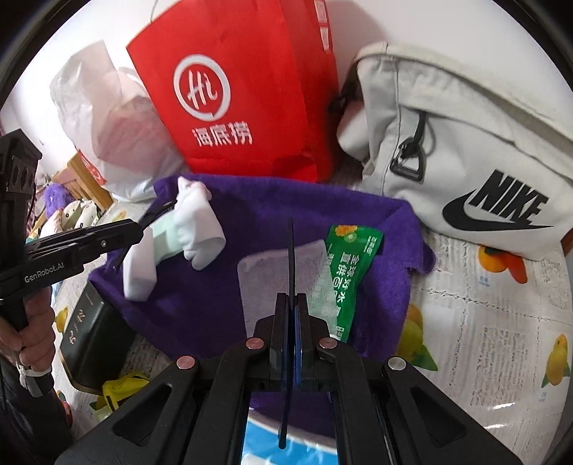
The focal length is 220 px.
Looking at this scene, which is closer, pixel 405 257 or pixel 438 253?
pixel 405 257

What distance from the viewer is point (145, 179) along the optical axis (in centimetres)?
30.0

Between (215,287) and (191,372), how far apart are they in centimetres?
16.3

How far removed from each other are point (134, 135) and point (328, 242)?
13.08 inches

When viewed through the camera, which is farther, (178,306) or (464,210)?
(178,306)

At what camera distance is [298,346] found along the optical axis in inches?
2.92

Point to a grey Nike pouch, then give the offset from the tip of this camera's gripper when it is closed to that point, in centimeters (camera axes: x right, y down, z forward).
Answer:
(465,143), offset (13.9, -11.6, -0.7)

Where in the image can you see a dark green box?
(89, 340)

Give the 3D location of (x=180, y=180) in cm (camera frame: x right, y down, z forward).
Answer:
(-14.2, -8.1, 25.1)

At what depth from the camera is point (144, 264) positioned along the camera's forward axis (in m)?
0.198

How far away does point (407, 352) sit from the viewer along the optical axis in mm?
148

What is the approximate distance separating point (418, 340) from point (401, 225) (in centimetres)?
10.2

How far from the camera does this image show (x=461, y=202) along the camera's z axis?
0.152 metres

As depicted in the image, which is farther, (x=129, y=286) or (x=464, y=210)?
(x=129, y=286)

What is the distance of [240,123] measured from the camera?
206 millimetres

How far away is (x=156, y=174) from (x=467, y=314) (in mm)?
458

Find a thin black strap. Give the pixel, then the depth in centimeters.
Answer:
(291, 258), 15.7 centimeters

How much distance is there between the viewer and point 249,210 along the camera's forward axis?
0.261 metres

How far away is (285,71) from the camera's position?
14.6 cm

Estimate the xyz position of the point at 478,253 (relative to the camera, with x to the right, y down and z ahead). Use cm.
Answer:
(20.6, 1.1, 17.7)

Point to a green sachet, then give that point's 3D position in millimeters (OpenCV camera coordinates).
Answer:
(349, 272), at (49, 24, 180)
